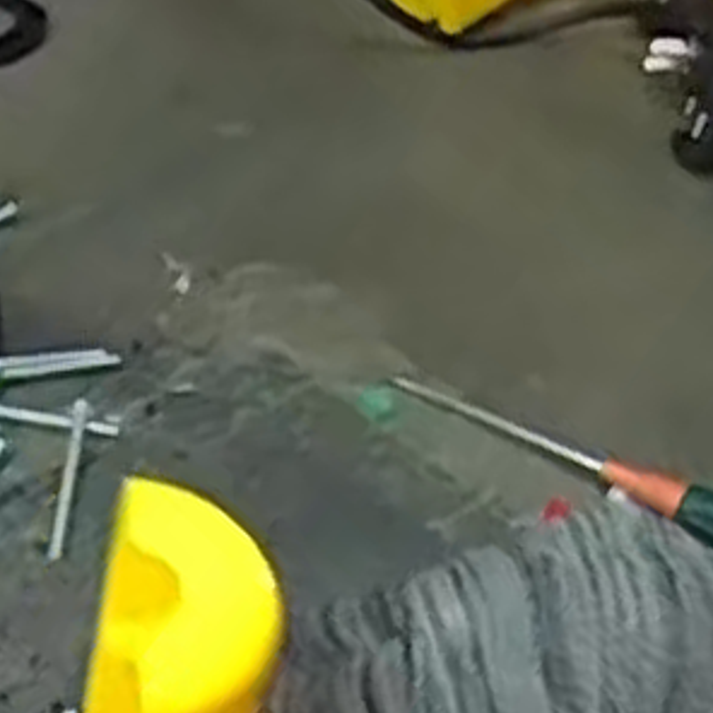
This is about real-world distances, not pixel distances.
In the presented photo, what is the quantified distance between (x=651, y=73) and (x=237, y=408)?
0.232 metres

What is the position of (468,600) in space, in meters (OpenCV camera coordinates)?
(0.015, 0.033, 0.219)

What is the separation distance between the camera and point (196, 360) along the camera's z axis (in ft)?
1.658

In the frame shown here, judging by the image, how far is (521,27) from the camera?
0.684m

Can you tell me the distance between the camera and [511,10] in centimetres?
68.4

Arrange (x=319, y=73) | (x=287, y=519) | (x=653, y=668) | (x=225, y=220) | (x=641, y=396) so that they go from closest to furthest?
1. (x=653, y=668)
2. (x=287, y=519)
3. (x=641, y=396)
4. (x=225, y=220)
5. (x=319, y=73)

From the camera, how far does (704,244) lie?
564mm

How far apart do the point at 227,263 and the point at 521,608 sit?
0.345m

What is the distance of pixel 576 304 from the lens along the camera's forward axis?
0.533m

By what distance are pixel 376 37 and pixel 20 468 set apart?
25.3 centimetres

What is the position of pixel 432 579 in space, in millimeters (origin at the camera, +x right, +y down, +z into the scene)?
(11, 31, 229)

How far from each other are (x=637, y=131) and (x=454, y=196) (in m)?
0.078

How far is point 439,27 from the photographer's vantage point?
644 millimetres

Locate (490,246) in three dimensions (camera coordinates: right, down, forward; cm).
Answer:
(4.5, -3.7, 55.1)

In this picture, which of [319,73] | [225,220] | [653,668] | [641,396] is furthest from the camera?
[319,73]

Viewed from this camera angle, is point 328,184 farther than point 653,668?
Yes

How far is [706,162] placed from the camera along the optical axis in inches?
23.18

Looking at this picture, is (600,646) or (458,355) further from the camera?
(458,355)

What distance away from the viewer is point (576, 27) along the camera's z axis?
2.190 ft

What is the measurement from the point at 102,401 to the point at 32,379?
0.072 ft

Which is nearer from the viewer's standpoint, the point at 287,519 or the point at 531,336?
the point at 287,519

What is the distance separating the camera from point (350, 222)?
0.563m

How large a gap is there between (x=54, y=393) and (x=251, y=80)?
175 millimetres
